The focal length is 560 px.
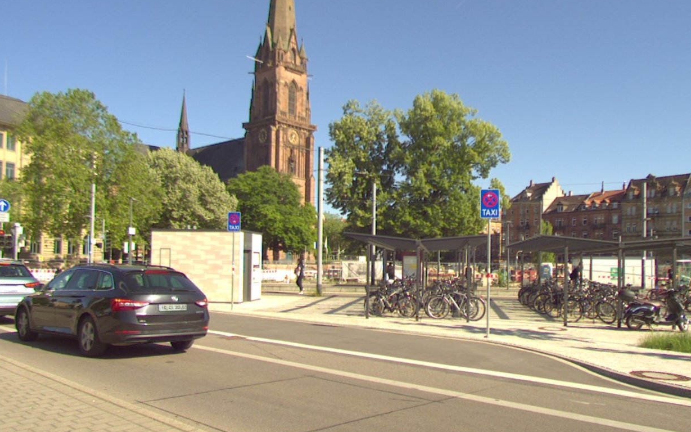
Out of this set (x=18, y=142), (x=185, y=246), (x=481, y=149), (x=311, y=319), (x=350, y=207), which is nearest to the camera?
(x=311, y=319)

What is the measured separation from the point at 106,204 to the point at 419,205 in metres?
34.5

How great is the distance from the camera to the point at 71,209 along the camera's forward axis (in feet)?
203

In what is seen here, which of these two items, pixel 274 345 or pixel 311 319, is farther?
pixel 311 319

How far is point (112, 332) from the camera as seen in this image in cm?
832

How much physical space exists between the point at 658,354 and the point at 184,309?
8572 millimetres

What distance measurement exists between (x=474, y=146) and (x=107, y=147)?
40.9 meters

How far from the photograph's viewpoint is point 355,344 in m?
11.4

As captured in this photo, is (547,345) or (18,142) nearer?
(547,345)

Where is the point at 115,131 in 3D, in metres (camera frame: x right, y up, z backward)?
(-26.63, 9.43, -67.69)

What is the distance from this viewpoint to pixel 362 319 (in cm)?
1702

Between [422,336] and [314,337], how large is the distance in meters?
2.42

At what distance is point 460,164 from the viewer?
59.9 metres

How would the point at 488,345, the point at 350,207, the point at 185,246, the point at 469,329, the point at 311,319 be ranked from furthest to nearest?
the point at 350,207, the point at 185,246, the point at 311,319, the point at 469,329, the point at 488,345

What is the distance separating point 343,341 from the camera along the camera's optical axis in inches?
466

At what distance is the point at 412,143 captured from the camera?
66655mm

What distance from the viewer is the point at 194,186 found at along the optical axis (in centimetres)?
7246

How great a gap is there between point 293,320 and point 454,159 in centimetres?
4704

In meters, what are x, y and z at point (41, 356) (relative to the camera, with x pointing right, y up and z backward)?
(-4.83, -2.19, -9.16)

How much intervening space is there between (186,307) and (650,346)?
952 cm

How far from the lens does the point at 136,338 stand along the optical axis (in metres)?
8.57

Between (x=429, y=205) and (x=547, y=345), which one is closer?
(x=547, y=345)

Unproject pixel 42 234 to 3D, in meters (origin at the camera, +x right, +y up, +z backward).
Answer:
(-36.86, -2.25, -70.97)
